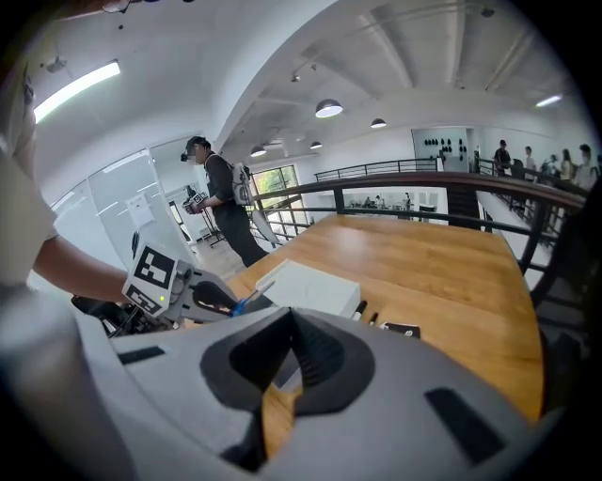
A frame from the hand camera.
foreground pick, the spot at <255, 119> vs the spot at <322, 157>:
The spot at <255, 119>
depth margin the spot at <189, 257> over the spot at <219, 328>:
2.0 metres
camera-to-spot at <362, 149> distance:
5.3 metres
